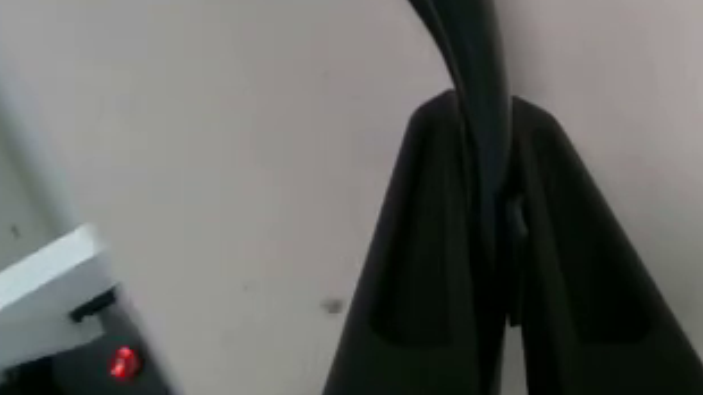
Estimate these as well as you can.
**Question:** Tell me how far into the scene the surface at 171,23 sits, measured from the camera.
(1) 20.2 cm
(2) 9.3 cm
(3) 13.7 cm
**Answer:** 3

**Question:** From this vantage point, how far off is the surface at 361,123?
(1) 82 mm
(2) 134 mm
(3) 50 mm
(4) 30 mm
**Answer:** 2

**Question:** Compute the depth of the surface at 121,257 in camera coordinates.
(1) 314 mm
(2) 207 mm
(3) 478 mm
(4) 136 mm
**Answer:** 4

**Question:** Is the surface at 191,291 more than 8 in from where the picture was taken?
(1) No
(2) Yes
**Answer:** 1

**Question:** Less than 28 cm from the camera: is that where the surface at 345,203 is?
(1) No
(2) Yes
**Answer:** 2

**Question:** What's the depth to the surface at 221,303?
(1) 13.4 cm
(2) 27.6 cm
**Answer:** 1

